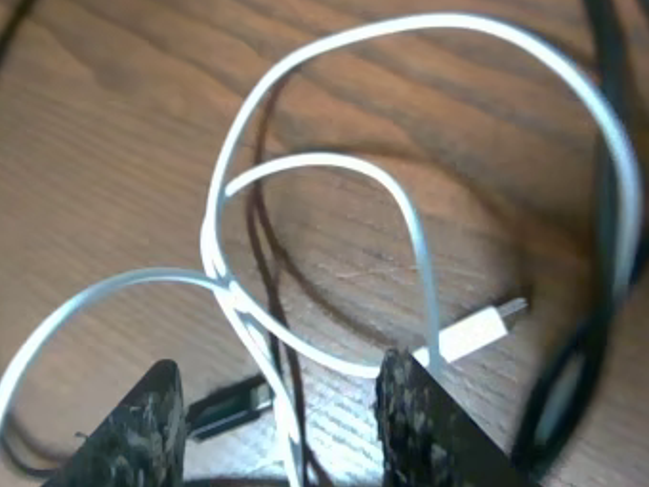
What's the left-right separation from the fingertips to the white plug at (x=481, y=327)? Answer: Right 5.4 centimetres
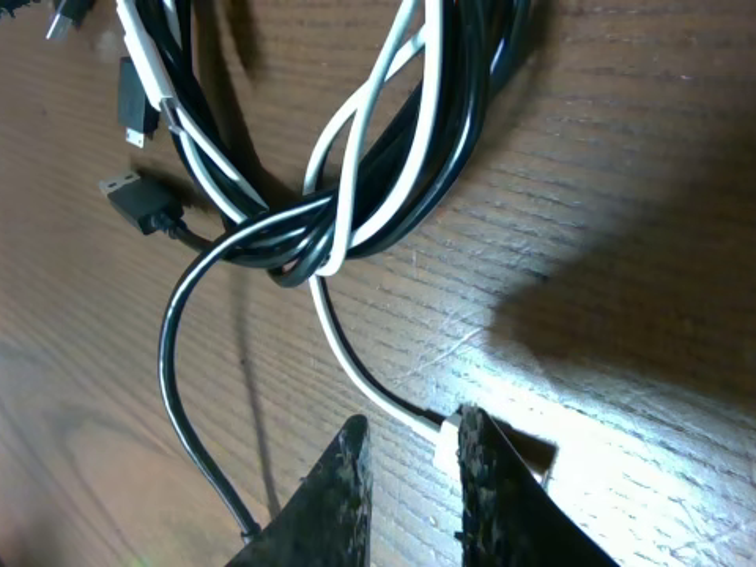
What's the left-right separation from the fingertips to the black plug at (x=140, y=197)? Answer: Left 8.2 centimetres
